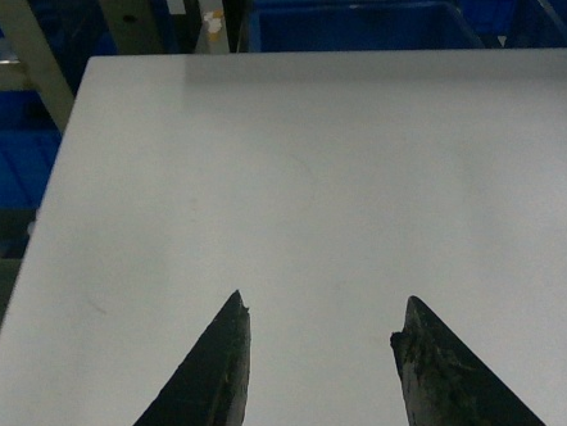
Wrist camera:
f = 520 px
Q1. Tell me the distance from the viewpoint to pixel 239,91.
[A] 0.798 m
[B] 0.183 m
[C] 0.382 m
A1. C

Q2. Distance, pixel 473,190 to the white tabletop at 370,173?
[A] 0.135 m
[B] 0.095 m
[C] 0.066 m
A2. C

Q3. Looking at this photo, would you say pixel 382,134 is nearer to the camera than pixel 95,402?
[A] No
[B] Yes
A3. A

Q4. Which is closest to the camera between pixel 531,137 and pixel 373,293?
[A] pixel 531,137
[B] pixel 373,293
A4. B

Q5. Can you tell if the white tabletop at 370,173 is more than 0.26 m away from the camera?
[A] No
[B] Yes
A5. B

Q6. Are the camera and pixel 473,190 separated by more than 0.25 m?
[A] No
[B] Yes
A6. B

